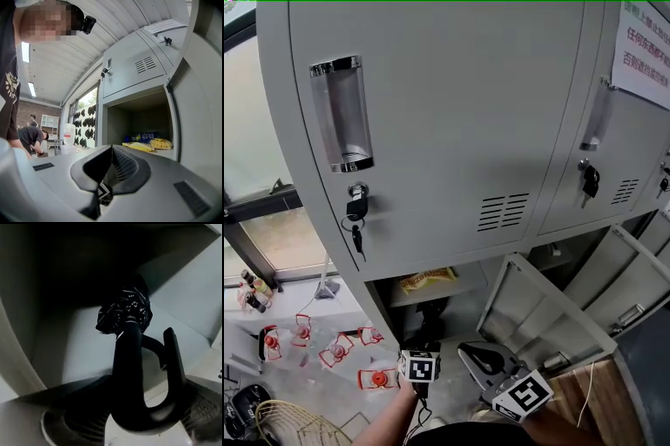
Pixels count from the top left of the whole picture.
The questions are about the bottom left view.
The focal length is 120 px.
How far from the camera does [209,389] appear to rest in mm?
56

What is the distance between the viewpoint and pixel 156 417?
74 millimetres

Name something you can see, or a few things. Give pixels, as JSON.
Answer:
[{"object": "umbrella", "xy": [127, 353]}]

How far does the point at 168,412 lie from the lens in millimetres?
73

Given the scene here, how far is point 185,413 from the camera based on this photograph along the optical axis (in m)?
0.070
